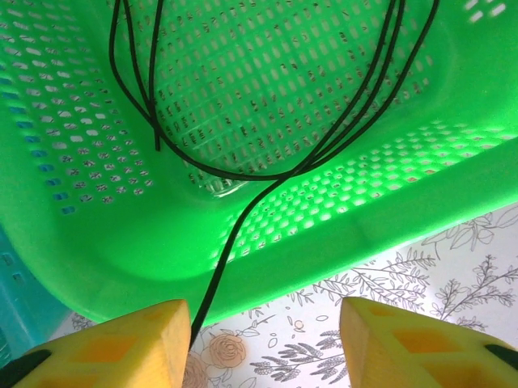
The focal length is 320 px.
Horizontal direction for moving the teal basket at 31,313 to the green basket at 119,225? (left/right)
Format: JSON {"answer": "right"}
The teal basket at 31,313 doesn't move. Which direction in the frame, up or down, does the green basket at 119,225 have to travel to reach it? Format: JSON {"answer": "down"}
